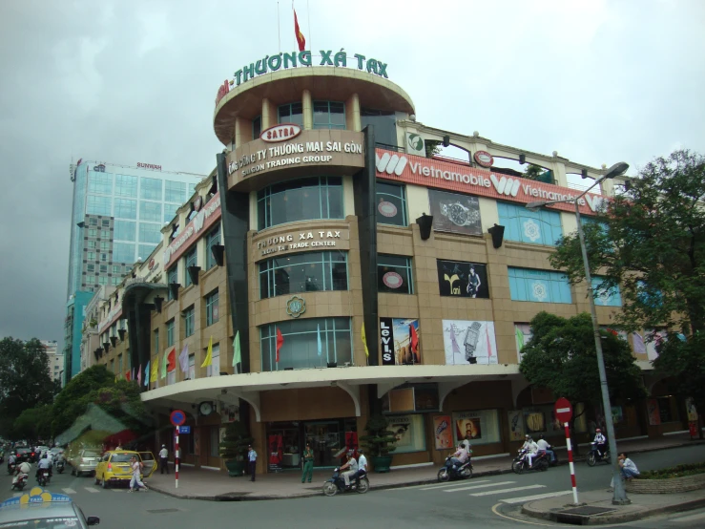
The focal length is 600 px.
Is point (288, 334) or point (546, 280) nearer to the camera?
point (288, 334)

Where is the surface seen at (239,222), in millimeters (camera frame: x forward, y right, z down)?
(32750, -6183, -2332)

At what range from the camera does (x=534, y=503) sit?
16844mm

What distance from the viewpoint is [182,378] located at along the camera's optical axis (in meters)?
42.2

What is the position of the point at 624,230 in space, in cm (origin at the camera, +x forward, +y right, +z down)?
(2161, 985, -123)

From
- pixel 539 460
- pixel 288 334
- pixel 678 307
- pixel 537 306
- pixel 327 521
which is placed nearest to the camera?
pixel 327 521

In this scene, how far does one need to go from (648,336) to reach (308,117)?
20.1 m

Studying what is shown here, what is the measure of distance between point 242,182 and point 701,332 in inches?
882

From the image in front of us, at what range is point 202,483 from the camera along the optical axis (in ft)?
91.2

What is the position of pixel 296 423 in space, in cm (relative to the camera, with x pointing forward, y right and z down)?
(3020, -285, 805)

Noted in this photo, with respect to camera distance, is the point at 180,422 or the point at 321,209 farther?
the point at 321,209

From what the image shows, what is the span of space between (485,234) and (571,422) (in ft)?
37.2

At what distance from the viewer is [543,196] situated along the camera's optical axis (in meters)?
37.8

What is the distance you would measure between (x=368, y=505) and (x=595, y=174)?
3271cm

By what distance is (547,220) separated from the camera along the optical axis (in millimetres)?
38281

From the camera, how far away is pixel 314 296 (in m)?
29.4

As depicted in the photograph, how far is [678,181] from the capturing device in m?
20.4

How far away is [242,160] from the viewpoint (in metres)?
31.7

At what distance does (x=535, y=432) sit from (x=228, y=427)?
1755cm

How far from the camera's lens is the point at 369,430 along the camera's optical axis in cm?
2794

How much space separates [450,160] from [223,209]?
13.6m

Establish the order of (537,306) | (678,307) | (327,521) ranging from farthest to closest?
(537,306), (678,307), (327,521)

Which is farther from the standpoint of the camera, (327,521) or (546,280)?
(546,280)
